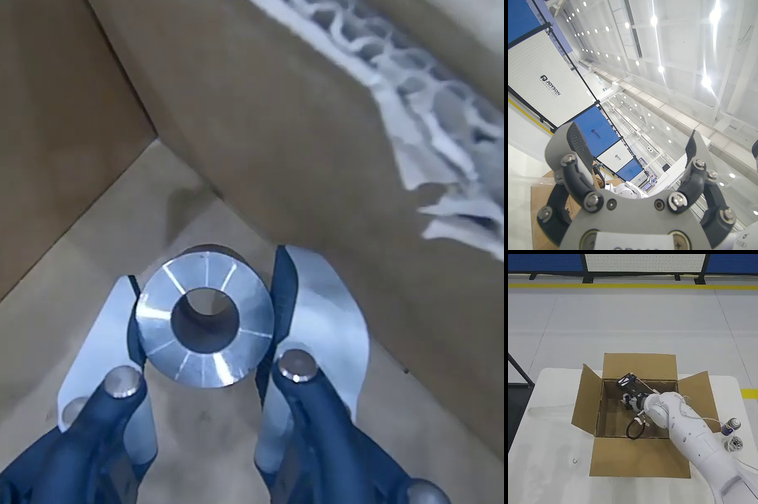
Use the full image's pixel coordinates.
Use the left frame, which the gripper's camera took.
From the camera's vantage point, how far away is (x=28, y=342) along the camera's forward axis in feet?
0.646

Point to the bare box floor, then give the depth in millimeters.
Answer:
(33,338), 197 millimeters

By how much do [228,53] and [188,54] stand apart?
19 mm

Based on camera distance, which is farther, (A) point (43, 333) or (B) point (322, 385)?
(A) point (43, 333)

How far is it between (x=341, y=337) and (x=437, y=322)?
0.032 metres

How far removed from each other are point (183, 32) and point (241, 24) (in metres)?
0.026

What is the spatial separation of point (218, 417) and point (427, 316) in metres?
0.119

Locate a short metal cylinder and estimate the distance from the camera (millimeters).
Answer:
(178, 358), 105 millimeters

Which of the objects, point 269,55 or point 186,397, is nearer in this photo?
point 269,55

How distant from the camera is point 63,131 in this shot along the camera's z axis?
151 millimetres

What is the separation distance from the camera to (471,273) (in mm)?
77

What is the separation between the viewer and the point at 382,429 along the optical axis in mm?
190

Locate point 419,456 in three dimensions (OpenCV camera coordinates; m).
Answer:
(0.077, 0.099, 0.188)

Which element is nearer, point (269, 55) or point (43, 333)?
point (269, 55)

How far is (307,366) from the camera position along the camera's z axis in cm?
8.7

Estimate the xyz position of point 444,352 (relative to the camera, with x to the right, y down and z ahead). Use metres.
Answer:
(0.059, 0.033, 0.126)

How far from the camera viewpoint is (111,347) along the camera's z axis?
0.095 metres

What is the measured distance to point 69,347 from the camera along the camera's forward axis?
19.6 centimetres

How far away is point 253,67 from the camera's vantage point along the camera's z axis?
0.079 meters
